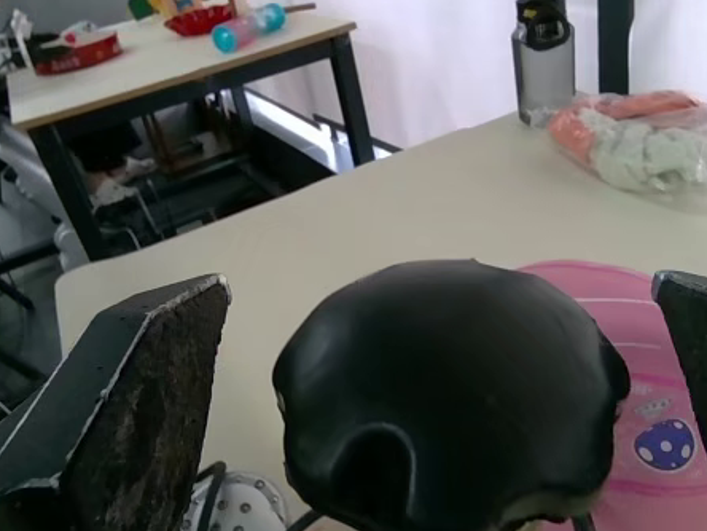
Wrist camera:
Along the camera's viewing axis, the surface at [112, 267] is 0.794 m out.
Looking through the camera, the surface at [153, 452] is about 0.072 m away.
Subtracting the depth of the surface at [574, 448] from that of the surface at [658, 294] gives 0.023 m.
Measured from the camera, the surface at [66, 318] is 0.709 m away.
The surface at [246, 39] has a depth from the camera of 1.573 m.
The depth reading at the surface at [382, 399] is 0.071 m.
